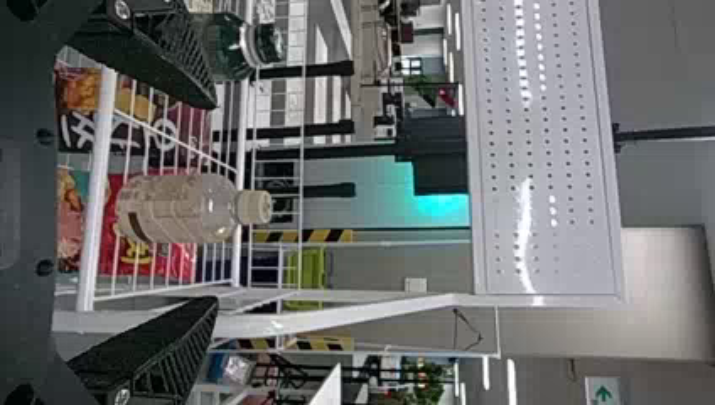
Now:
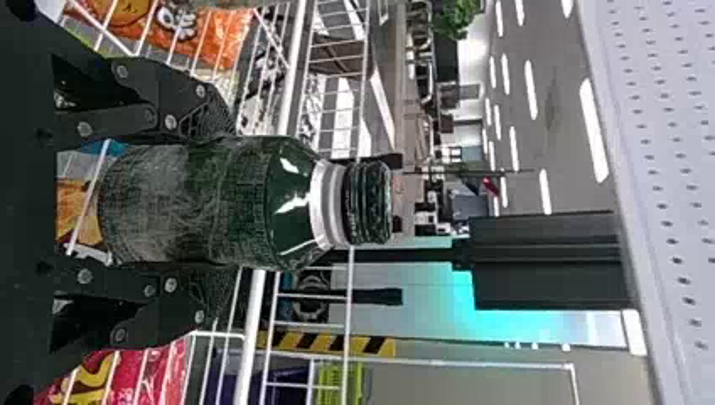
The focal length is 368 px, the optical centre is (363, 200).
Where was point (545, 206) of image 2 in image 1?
hidden
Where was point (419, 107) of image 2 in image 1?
[377, 13]
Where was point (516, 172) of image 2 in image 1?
hidden
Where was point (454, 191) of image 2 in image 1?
[412, 104]
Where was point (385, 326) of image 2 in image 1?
[341, 216]
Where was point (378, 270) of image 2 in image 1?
[336, 172]
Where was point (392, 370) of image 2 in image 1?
[349, 253]
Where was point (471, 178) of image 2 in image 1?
[429, 90]
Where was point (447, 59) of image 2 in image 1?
out of view
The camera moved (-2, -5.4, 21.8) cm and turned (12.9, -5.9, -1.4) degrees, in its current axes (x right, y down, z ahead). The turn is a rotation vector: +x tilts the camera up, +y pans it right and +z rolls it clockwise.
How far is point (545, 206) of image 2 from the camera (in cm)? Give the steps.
Same point in image 1: hidden, so can't triangulate
Estimated depth ≈ 557.4 cm
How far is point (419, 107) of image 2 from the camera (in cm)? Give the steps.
Same point in image 1: (377, 13)
Lens distortion: small
Without the rotation = (377, 13) rotated by (-12.9, 5.9, 1.4) degrees = (416, 108)
Parallax in x = 416 - 419 = -3 px, too small to triangulate
Estimated depth ≈ 787.3 cm
